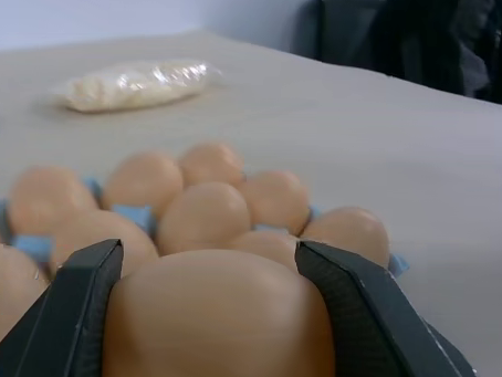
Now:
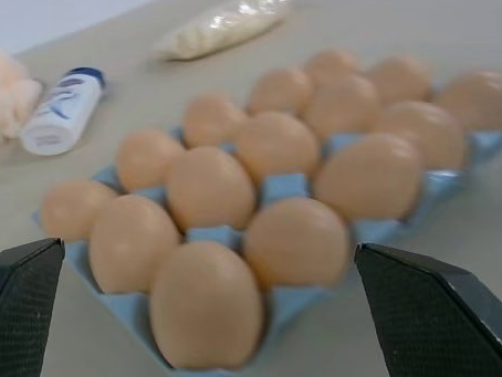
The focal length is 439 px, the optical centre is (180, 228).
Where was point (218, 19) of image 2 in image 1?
[124, 78]
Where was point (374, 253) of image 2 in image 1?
on the gripper
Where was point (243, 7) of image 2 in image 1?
[156, 72]
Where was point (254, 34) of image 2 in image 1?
[163, 102]
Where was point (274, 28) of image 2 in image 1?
[186, 100]
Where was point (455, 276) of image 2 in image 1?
on the gripper
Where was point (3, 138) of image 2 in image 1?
out of view
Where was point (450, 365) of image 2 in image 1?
on the gripper
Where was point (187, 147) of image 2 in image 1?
[9, 228]
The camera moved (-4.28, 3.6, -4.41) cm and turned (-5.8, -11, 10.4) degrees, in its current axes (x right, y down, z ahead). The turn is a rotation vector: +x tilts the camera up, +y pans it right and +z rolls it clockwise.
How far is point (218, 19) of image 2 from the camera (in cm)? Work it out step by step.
Same point in image 1: (124, 78)
Lens distortion: small
Without the rotation = (124, 78) rotated by (5.8, 11, -10.4) degrees = (177, 34)
Disparity in x = 177 - 218 = -41 px
Pixels from centre = 177 - 180 = -3 px
Depth = (focal length × move right - pixels from centre × move ahead) / disparity = (439 × (-4.28) - (-3) × (-4.41)) / (-41) = (-1878.92 - 13.23) / (-41) = -1892.15 / (-41) = 46.2 cm
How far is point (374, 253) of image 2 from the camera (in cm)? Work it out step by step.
Same point in image 1: it moves with the camera, so can't triangulate
Estimated depth ≈ 9.6 cm
